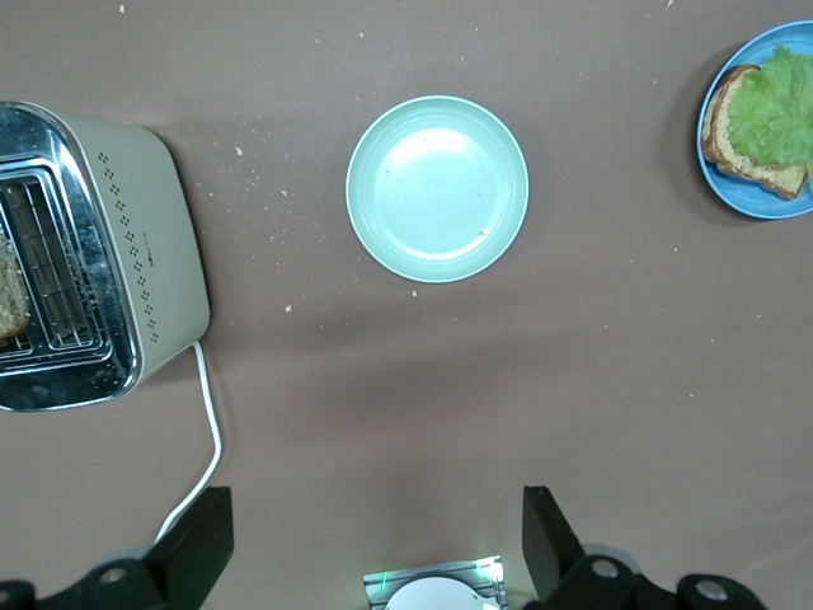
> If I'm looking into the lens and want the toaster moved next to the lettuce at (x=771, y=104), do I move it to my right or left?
left
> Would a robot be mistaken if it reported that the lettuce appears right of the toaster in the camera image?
no
